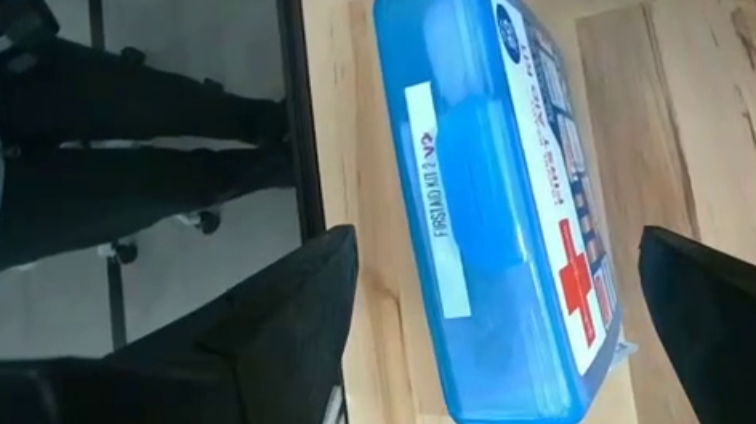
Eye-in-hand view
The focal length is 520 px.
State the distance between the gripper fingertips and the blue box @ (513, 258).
roughly 4.8 centimeters

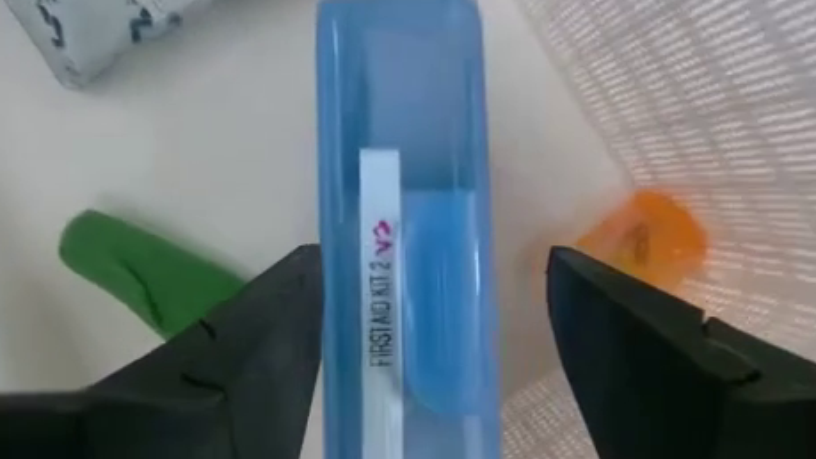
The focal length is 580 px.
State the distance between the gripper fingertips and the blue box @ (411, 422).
roughly 3.7 centimeters

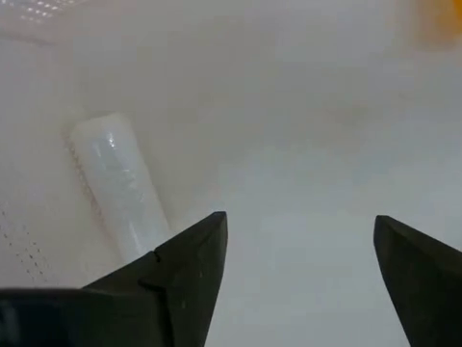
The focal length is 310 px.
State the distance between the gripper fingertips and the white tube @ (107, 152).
roughly 10.1 centimeters

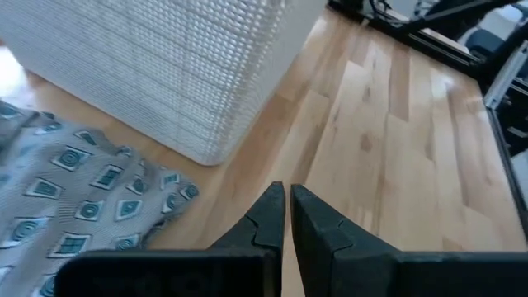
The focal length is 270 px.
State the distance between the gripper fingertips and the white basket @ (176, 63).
roughly 13.8 centimeters

